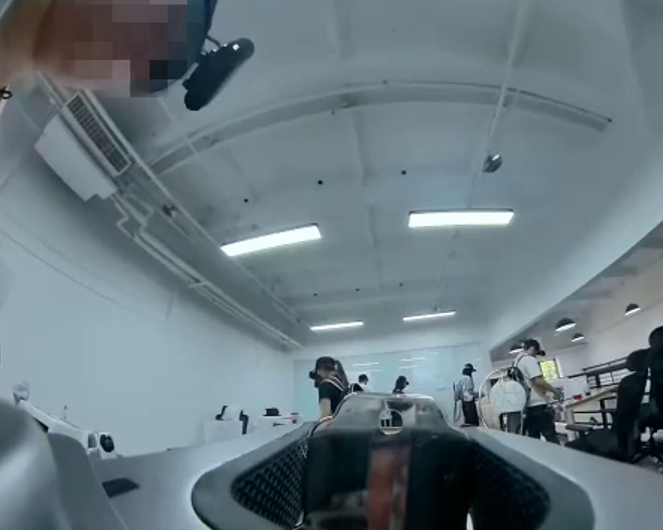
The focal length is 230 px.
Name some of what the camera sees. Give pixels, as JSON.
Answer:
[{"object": "shiny can", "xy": [368, 523]}]

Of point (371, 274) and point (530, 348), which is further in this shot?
point (371, 274)

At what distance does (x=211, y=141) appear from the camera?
87.73 inches

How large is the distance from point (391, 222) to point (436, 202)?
2.399 feet

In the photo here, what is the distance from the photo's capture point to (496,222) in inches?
80.43

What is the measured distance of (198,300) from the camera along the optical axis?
11.685 feet

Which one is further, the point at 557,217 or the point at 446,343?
the point at 446,343

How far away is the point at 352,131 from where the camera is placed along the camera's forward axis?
2.241 metres

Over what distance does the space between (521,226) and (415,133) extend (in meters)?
2.485

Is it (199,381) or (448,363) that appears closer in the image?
(199,381)

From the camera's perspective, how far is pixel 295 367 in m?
5.506

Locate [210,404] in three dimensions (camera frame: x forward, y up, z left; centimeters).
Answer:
(308.1, -207.8, 205.4)

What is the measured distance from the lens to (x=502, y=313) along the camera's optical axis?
3962 millimetres

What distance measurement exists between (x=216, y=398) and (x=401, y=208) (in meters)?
4.157

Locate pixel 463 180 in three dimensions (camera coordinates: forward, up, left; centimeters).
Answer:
(258.1, 118.3, -163.7)

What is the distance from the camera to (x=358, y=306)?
5765 mm

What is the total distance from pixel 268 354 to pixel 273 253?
2402mm

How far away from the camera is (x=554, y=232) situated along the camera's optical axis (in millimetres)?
2321
